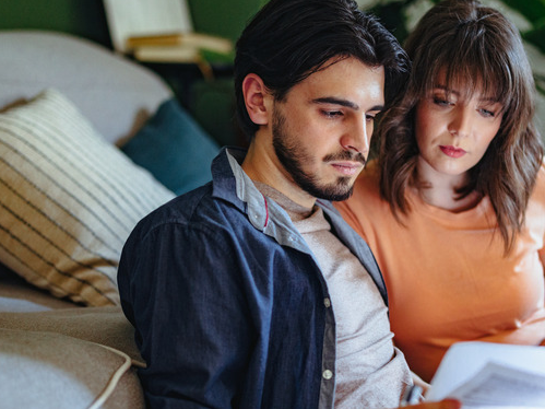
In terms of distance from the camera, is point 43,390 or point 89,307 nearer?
point 43,390

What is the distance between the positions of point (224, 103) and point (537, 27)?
4.99 feet

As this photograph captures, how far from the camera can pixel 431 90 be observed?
120 centimetres

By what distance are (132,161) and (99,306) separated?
56 centimetres

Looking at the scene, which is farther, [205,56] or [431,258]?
[205,56]

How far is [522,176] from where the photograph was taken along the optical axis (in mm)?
1293

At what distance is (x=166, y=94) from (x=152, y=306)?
1.41 metres

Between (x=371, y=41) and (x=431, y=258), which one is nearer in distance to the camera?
(x=371, y=41)

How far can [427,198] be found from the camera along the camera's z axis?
1.31 m

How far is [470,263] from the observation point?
126cm

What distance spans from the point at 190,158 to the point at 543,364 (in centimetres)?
121

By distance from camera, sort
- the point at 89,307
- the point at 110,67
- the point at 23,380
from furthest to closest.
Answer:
the point at 110,67 → the point at 89,307 → the point at 23,380

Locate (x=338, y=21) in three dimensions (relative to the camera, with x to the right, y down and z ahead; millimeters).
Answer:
(85, -237, 968)

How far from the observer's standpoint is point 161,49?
233cm

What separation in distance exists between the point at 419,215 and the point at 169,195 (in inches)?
21.9

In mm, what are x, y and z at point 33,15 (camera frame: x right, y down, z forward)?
(-698, -549, 2164)

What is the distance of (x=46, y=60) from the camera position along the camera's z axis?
1.72 m

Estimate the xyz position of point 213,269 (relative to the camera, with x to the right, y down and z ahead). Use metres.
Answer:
(-0.07, 0.07, 0.83)

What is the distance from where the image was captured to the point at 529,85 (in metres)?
1.22

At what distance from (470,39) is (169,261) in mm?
639

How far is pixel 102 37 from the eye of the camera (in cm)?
250

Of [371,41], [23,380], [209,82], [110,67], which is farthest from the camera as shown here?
[209,82]

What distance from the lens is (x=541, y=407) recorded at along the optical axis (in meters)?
0.76
